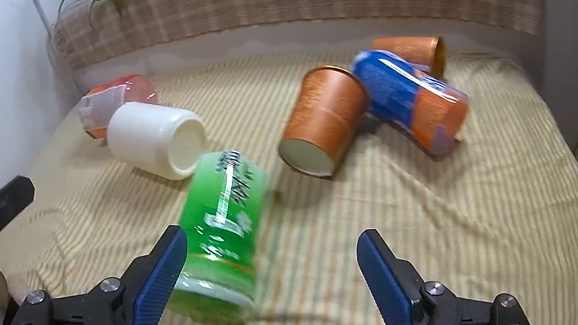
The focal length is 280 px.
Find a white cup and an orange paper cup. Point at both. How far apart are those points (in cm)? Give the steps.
White cup: pixel (159, 139), depth ≈ 24.0 cm
Orange paper cup: pixel (331, 104), depth ≈ 22.9 cm
Difference across the image ≈ 15.4 cm
Depth difference = 24.0 − 22.9 = 1.1 cm
Distance = √(difference across the image² + depth difference²) = √(15.4² + 1.1²) = 15.4 cm
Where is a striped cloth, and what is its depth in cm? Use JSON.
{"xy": [502, 215], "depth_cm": 17.1}
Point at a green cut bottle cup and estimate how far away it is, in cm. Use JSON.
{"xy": [222, 209], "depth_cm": 17.9}
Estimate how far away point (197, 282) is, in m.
0.137
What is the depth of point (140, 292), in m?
0.068
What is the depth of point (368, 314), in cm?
15.8
